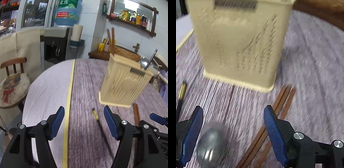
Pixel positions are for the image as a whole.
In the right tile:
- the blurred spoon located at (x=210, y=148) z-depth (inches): 6.1
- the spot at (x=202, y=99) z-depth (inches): 8.7
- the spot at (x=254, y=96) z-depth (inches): 9.4
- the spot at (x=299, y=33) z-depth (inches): 16.1
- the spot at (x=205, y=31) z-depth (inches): 7.1
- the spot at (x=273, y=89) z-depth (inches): 9.9
